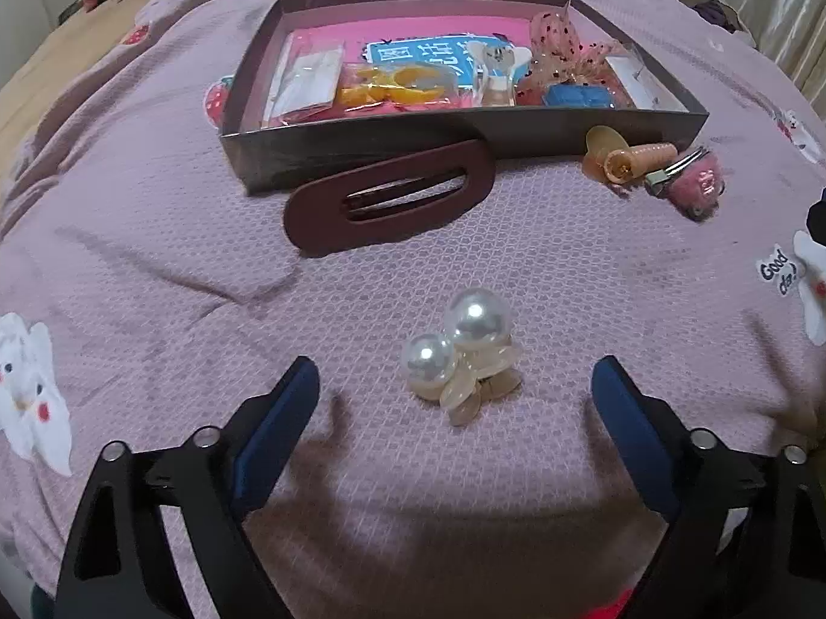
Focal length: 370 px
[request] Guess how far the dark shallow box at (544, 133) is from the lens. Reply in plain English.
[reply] It's about 19 centimetres away.
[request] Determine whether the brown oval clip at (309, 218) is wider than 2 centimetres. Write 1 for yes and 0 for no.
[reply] 1
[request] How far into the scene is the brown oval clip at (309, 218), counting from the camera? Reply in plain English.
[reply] About 15 centimetres.
